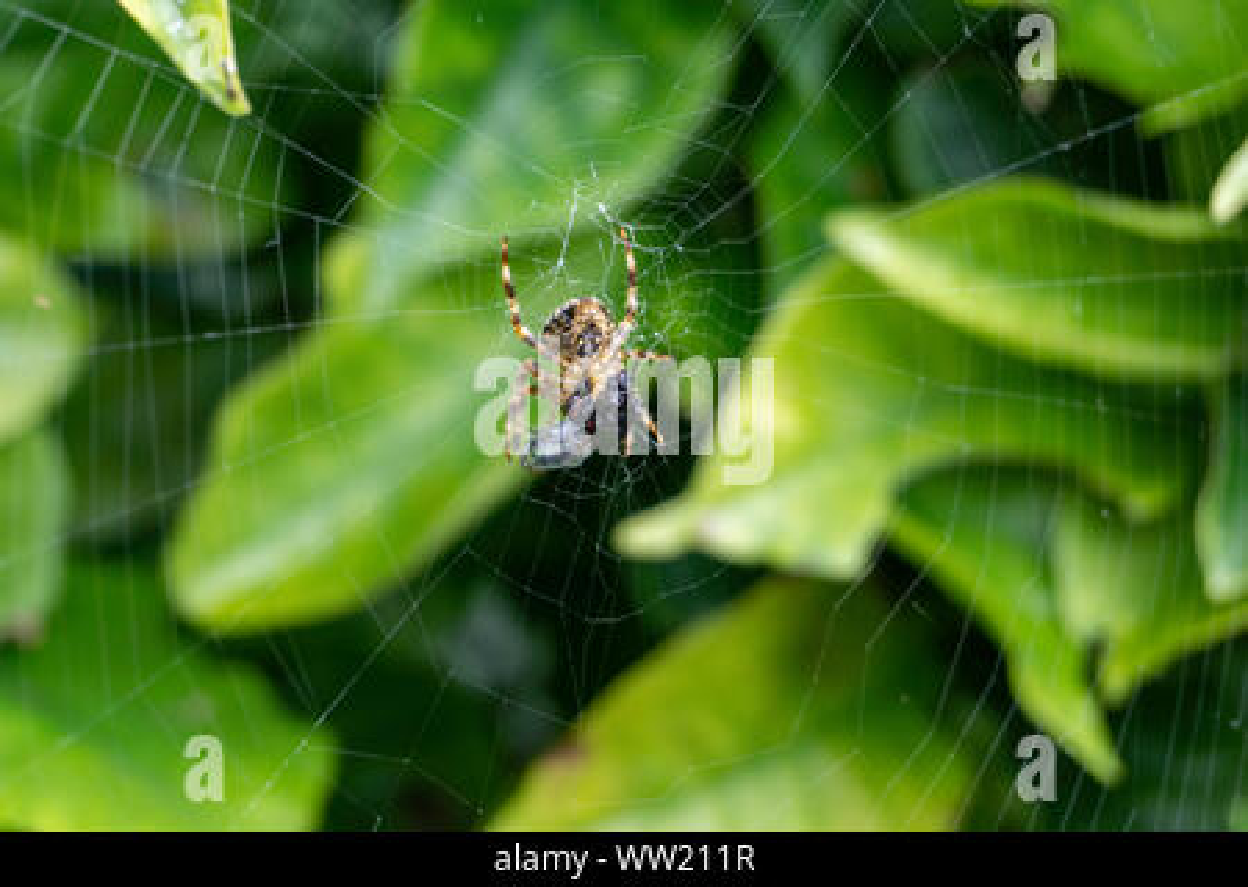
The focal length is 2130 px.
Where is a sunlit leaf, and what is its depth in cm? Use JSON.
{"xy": [381, 439], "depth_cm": 28.3}
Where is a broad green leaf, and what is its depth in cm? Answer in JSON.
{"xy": [899, 428], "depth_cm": 27.5}
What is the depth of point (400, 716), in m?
0.306
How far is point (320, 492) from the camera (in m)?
0.283
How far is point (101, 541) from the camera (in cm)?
30.5
